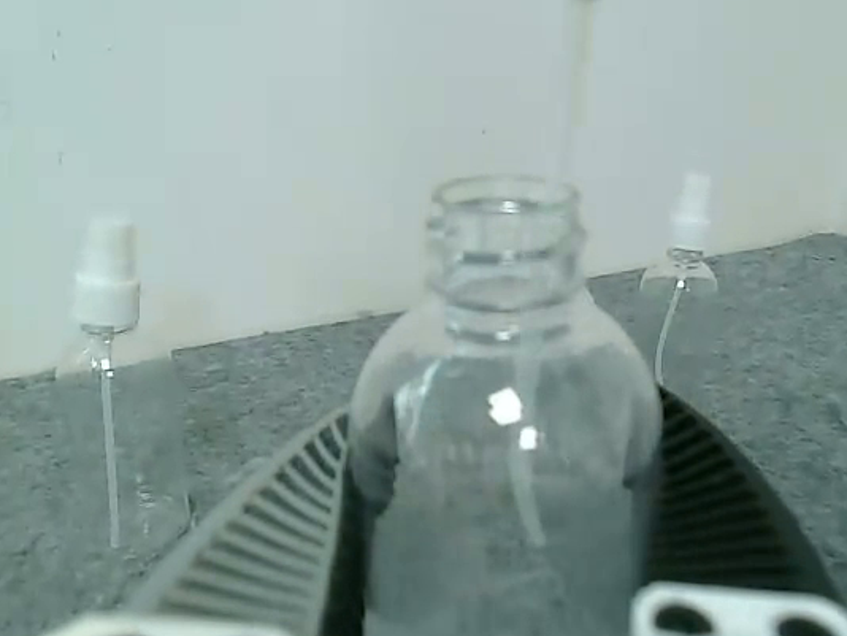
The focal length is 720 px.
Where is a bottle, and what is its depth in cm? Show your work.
Position in the image: (482, 587)
Endpoints: (351, 417), (660, 417)
Size in pixels = 660 − 351 = 309 px
Physical size ≈ 4.9 cm
Depth = focal length × physical size ÷ size in pixels = 720 × 4.9 ÷ 309 = 11.4 cm
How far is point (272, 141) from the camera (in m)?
0.446
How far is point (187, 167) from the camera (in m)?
0.432
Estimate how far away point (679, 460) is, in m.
0.108
